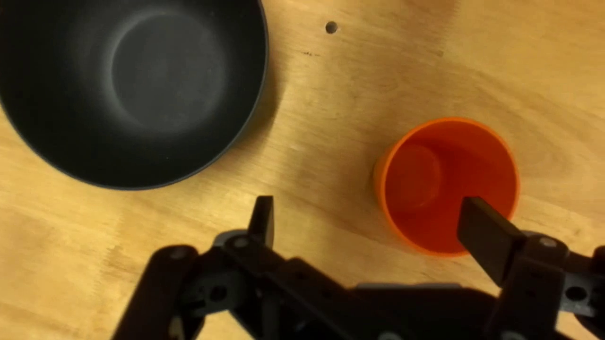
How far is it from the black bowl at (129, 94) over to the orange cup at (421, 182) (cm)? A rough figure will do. 24
